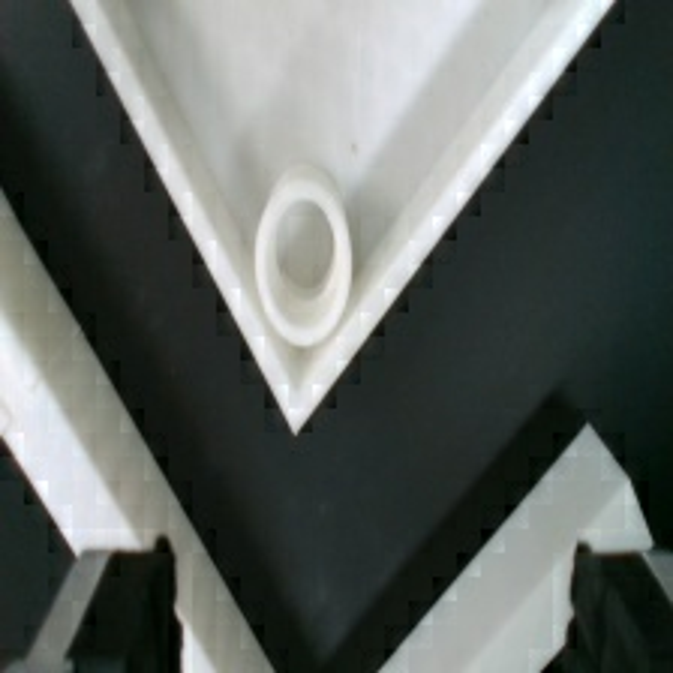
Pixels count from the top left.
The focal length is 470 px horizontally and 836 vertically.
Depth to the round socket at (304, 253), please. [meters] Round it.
The round socket at (304, 253) sits about 0.18 meters away.
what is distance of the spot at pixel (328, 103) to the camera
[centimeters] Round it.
Close to 17 centimeters.
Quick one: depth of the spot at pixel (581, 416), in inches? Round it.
8 inches.
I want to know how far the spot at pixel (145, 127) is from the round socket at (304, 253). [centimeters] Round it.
Roughly 6 centimeters in a straight line.
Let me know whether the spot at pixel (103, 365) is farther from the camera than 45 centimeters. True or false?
False
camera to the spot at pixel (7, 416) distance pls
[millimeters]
165 millimeters, roughly.
